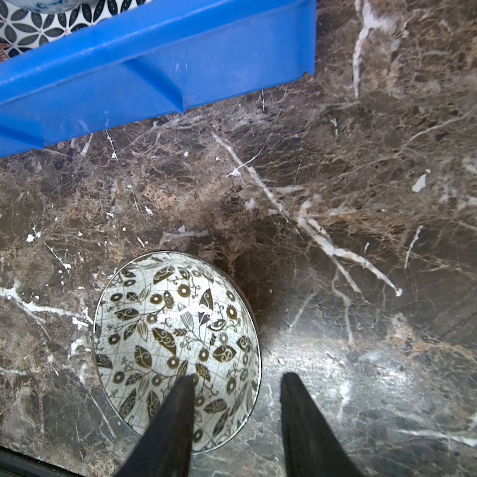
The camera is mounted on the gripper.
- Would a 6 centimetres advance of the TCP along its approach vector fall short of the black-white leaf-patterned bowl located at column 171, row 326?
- yes
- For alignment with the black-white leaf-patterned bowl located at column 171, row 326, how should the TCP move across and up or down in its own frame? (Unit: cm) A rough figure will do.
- 5 centimetres to the left, 7 centimetres down
